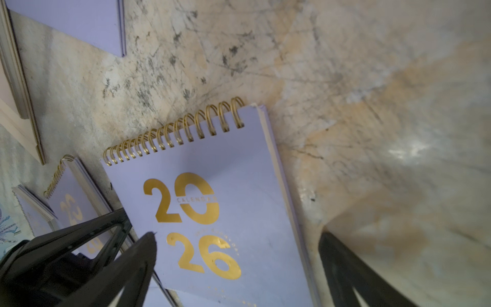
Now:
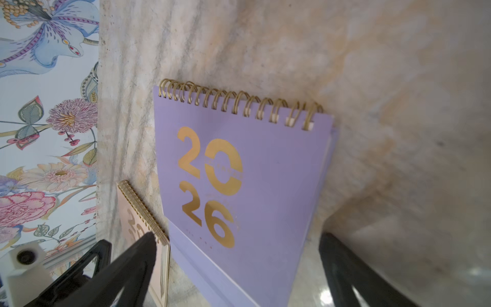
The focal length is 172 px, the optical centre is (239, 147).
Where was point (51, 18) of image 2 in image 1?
out of view
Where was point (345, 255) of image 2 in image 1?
on the gripper
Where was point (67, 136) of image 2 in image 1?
out of view
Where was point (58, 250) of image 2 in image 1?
out of view
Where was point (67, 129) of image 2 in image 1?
out of view
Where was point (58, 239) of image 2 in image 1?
out of view
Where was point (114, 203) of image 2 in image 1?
out of view
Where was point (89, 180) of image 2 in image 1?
out of view
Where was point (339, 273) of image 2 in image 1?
on the gripper
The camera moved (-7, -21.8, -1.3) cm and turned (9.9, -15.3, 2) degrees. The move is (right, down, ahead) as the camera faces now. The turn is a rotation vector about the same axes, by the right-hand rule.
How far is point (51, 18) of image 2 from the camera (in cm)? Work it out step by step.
Match in image 1: out of view, so can't triangulate
Estimated depth ≈ 23.4 cm
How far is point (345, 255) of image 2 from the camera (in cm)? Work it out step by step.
Match in image 1: it moves with the camera, so can't triangulate
Estimated depth ≈ 7.8 cm
